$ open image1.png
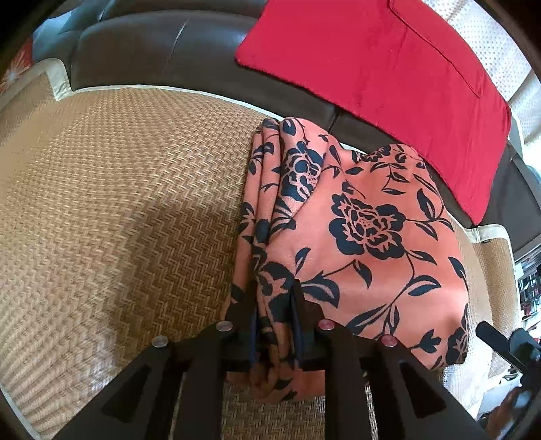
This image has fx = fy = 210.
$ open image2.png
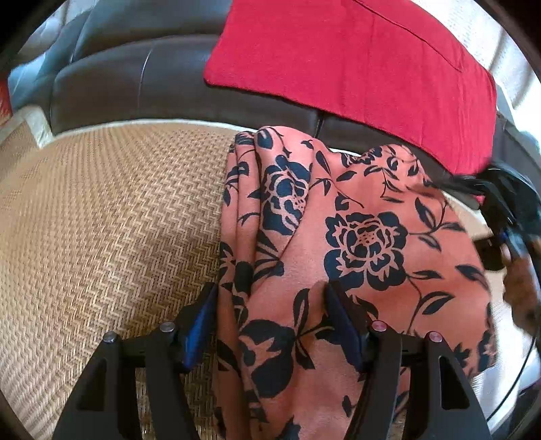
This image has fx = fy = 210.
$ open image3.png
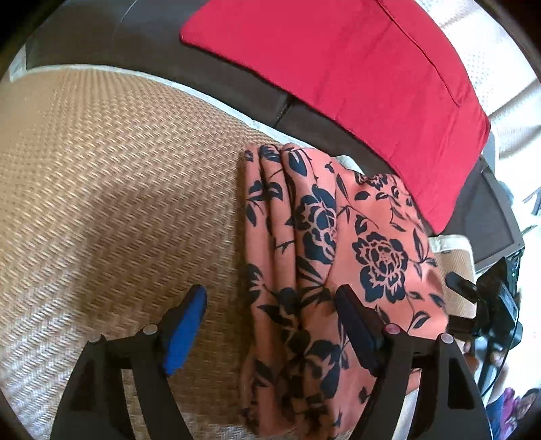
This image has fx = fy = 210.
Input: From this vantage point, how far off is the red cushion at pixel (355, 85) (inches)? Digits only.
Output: 9.5
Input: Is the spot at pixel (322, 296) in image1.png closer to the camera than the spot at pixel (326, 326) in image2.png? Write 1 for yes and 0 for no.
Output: 0
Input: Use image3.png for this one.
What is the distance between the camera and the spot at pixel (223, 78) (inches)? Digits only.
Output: 8.9
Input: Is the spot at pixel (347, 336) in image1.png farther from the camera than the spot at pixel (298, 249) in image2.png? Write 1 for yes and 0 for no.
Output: 0
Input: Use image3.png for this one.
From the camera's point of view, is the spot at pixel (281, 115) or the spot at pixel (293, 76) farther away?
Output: spot at pixel (281, 115)
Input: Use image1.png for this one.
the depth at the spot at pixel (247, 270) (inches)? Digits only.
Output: 5.1
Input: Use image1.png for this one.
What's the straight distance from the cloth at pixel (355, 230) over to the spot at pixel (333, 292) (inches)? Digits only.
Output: 2.1
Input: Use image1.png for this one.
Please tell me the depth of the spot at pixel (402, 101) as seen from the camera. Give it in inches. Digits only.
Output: 11.9
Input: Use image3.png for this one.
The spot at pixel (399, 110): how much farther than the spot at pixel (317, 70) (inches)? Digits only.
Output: 1.7
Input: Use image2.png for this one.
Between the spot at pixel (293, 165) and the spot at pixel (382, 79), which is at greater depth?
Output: spot at pixel (382, 79)
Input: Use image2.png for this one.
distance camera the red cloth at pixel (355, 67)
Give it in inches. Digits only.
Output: 10.9
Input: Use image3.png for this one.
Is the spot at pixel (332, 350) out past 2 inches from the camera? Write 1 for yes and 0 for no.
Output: 1
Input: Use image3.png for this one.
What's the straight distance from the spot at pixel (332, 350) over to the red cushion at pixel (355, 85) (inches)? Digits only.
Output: 13.3
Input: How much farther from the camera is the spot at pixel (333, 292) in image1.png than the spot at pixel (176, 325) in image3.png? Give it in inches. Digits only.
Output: 1.8
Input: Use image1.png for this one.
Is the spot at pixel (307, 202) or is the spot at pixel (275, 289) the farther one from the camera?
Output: spot at pixel (307, 202)
